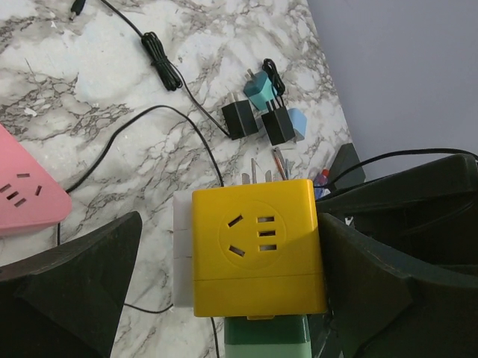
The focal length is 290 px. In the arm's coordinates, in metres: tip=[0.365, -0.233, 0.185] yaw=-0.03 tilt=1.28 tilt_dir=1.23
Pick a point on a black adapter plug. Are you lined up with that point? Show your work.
Black adapter plug: at (237, 113)
Going straight down, the gripper lands at: (228, 219)
Gap right in the image ~ 0.149 m
Gap up in the image ~ 0.172 m
Image right, in the arm's axes = (cos(yaw), sin(yaw)) = (cos(-0.03), sin(-0.03)) = (1.000, -0.030)
Image up, in the arm's axes = (-sin(yaw), cos(yaw)) = (0.030, 1.000)
Move = gap right * image right + gap up * image up = 0.149 * (1.000, -0.030) + 0.172 * (0.030, 1.000) = (0.154, 0.168) m
Goal = tip + move = (0.365, -0.233) + (0.154, 0.168) = (0.519, -0.065) m
Distance to move = sqrt(0.154**2 + 0.168**2) = 0.228 m
Lined up (within 0.02 m)? 0.228 >= 0.02, so no
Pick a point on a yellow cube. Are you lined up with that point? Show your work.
Yellow cube: at (258, 259)
Going straight down, the gripper lands at: (228, 219)
Gap right in the image ~ 0.000 m
Gap up in the image ~ -0.020 m
Image right, in the arm's axes = (cos(yaw), sin(yaw)) = (cos(-0.03), sin(-0.03)) = (1.000, -0.030)
Image up, in the arm's axes = (-sin(yaw), cos(yaw)) = (0.030, 1.000)
Move = gap right * image right + gap up * image up = 0.000 * (1.000, -0.030) + (-0.020) * (0.030, 1.000) = (-0.001, -0.020) m
Goal = tip + move = (0.365, -0.233) + (-0.001, -0.020) = (0.364, -0.253) m
Distance to move = sqrt((-0.001)**2 + (-0.020)**2) = 0.02002 m
Lined up (within 0.02 m)? 0.02002 >= 0.02, so no
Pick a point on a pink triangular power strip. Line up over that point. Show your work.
Pink triangular power strip: at (35, 203)
Going straight down, the gripper lands at: (228, 219)
Gap right in the image ~ -0.058 m
Gap up in the image ~ 0.018 m
Image right, in the arm's axes = (cos(yaw), sin(yaw)) = (cos(-0.03), sin(-0.03)) = (1.000, -0.030)
Image up, in the arm's axes = (-sin(yaw), cos(yaw)) = (0.030, 1.000)
Move = gap right * image right + gap up * image up = -0.058 * (1.000, -0.030) + 0.018 * (0.030, 1.000) = (-0.057, 0.020) m
Goal = tip + move = (0.365, -0.233) + (-0.057, 0.020) = (0.308, -0.213) m
Distance to move = sqrt((-0.057)**2 + 0.020**2) = 0.060 m
Lined up before the move (within 0.02 m)? 0.060 >= 0.02, so no
